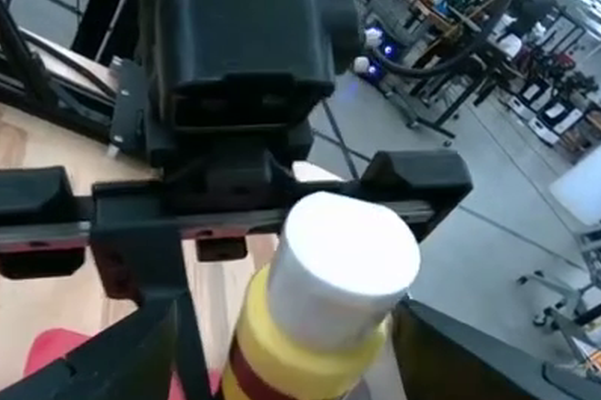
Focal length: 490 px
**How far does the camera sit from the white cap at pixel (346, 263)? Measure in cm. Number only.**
9.0

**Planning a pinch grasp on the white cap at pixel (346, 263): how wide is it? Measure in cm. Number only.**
2.5

